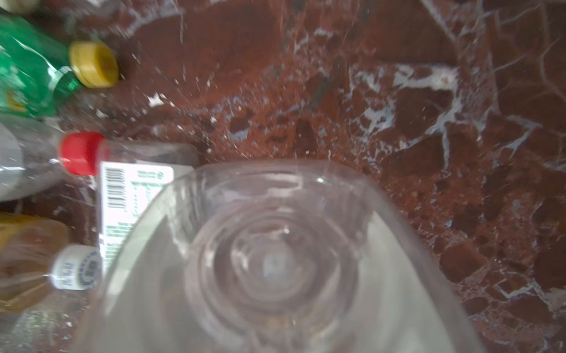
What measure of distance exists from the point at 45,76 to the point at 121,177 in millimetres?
94

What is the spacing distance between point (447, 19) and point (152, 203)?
26.2 cm

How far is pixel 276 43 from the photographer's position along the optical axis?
190 mm

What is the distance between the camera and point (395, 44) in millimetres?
193

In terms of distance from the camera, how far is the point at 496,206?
8.43 inches

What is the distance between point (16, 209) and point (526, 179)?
45.2 centimetres

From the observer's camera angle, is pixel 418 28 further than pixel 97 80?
Yes

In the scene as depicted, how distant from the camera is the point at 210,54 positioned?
0.19 m

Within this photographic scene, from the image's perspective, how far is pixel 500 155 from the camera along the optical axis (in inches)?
8.19

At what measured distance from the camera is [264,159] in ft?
0.66

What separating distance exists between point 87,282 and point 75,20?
201 millimetres

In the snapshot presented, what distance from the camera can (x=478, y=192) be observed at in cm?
21.2

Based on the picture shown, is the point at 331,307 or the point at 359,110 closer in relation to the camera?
the point at 331,307

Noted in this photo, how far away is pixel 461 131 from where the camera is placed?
20.4 cm

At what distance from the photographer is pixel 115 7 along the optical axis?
179 mm

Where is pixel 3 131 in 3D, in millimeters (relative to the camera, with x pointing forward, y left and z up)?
(156, 203, 31)

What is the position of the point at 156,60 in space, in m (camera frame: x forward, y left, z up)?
(0.188, 0.106, 0.091)

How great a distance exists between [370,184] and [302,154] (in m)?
0.06

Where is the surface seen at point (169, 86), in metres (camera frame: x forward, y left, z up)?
(0.191, 0.097, 0.071)

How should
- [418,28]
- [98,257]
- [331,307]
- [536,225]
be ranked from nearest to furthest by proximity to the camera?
[331,307], [98,257], [418,28], [536,225]

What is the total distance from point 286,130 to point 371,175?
0.267 ft

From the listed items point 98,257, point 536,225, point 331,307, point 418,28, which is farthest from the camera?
point 536,225
